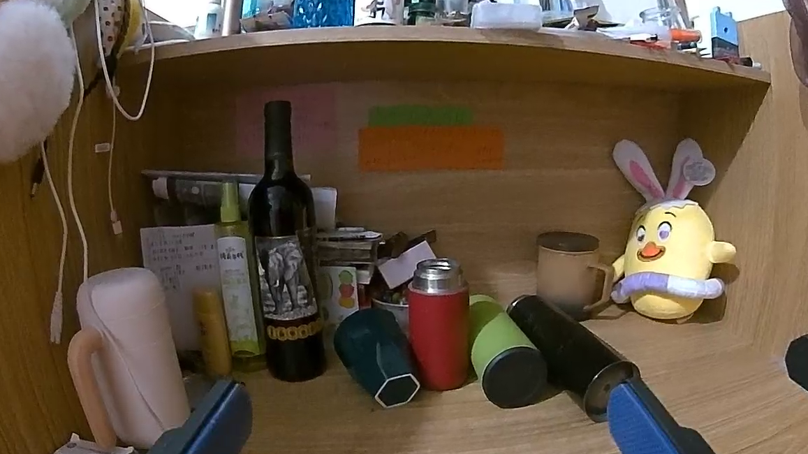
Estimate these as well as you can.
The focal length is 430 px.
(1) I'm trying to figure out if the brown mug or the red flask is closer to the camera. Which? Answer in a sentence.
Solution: The closer one is the red flask.
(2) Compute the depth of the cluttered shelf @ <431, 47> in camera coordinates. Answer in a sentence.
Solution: The depth is 37.8 centimeters.
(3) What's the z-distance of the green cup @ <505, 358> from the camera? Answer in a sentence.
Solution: It's 37.7 centimeters away.
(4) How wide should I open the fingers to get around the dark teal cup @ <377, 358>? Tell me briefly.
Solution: Approximately 6.5 centimeters.
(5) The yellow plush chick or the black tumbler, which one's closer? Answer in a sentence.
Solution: Pretty sure it's the black tumbler.
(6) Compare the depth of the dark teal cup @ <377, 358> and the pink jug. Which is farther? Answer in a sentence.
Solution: The dark teal cup lies farther out.
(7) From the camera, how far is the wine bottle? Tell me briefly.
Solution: 40.6 centimeters, roughly.
